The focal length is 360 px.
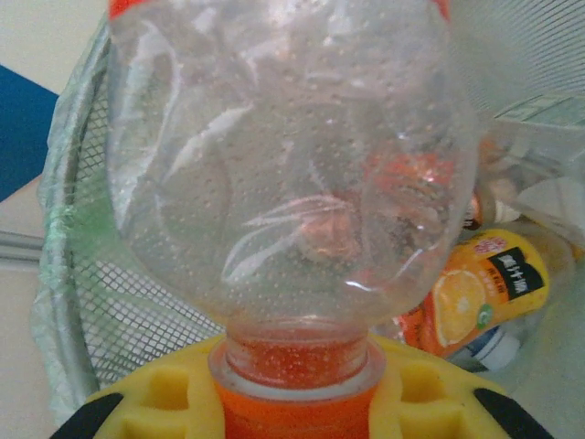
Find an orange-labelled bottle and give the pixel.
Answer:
(292,165)

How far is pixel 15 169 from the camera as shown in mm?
388

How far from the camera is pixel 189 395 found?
0.210ft

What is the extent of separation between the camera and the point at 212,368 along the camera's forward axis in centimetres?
7.3

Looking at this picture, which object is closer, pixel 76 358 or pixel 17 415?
pixel 76 358

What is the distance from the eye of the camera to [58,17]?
266 mm

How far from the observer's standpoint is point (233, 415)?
0.059 m

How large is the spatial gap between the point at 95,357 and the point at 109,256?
0.128ft

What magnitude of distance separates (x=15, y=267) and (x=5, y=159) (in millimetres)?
203

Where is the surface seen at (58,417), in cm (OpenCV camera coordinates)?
(-7.0, 6.0, 10.7)

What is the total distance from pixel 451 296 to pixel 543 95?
12.7cm

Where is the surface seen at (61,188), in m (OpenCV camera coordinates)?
(-0.089, -0.012, 0.137)

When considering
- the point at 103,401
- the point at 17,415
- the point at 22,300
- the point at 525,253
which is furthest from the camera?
the point at 22,300

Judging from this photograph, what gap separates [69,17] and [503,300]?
36.6 centimetres

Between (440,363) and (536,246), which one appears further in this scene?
(536,246)

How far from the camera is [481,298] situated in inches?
8.78

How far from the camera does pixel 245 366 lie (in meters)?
0.067

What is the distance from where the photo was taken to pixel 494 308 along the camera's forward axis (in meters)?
0.225
